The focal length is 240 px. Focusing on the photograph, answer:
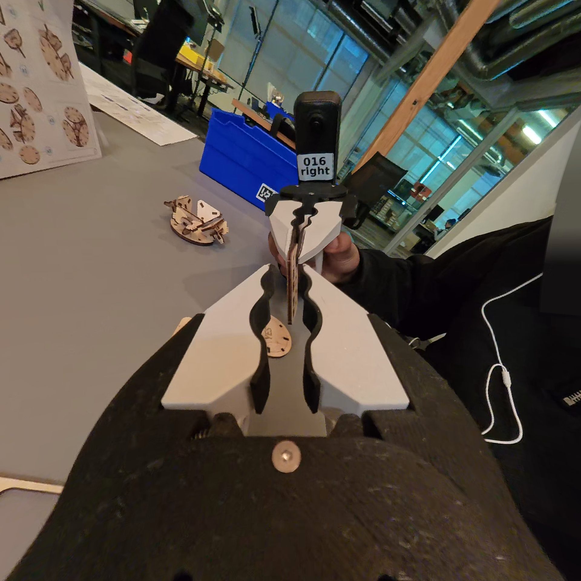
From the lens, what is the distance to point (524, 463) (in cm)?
21.3

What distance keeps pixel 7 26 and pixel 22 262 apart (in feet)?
0.63

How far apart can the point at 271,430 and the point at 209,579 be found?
0.14 metres

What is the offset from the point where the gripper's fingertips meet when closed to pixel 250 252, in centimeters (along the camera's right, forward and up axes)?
(-5.5, 18.4, 3.8)

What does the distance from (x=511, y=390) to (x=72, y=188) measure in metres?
0.47

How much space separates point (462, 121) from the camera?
441.8 centimetres

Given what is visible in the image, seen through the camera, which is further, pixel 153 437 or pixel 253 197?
pixel 253 197

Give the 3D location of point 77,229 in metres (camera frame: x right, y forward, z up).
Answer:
(-0.178, 0.204, 0.051)

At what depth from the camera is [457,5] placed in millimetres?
2702

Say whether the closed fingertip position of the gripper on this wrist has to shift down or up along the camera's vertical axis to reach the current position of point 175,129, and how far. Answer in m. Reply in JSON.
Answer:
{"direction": "up", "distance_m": 0.355}

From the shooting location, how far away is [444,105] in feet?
15.10

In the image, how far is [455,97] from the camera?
428.5 cm

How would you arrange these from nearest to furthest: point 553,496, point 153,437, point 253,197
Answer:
point 153,437 < point 553,496 < point 253,197

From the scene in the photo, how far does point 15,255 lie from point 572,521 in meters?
0.44

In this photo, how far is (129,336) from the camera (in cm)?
16.3

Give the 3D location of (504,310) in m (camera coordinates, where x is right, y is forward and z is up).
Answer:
(0.243, 0.277, -0.023)

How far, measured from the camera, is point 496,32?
262.6 cm

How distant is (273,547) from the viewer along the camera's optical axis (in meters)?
0.04

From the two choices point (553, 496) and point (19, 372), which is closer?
point (19, 372)

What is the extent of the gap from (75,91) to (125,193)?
10.7 centimetres

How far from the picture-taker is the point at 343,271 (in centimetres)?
31.7

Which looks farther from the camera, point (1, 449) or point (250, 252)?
point (250, 252)

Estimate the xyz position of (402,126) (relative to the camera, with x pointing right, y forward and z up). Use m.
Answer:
(1.108, 2.408, 1.622)

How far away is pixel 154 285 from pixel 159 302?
1.9 cm

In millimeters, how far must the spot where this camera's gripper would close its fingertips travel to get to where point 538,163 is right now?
3441

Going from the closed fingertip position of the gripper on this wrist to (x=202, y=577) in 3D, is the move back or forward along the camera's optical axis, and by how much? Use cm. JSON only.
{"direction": "back", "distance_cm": 11.6}

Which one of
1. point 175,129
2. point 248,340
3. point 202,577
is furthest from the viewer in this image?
point 175,129
